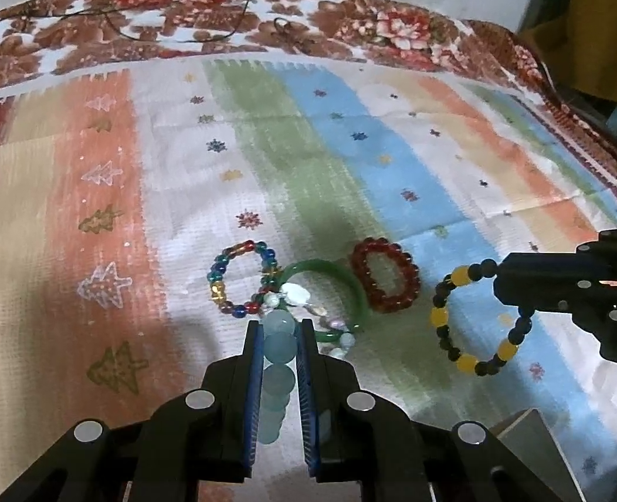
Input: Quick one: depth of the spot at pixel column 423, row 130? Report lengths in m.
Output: I'd say 0.519 m.
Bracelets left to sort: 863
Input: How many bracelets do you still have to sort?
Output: 863 bracelets
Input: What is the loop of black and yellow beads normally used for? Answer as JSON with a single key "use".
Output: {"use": "worn around the wrist as jewellery"}
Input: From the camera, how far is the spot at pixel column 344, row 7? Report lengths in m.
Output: Its depth is about 0.777 m.
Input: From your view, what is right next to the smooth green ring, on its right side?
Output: A dark red beaded bracelet
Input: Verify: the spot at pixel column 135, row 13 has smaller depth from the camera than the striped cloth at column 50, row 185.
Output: No.
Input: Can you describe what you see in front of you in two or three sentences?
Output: Several bracelets, mostly beaded, are laid out on a cloth with wide stripes of orange, white, green and blue, decorated with small trees and stars. My black gripper fingers are at the bottom of the view, with a string of pale blue-green beads at them. A brown and red floral fabric runs along the back.
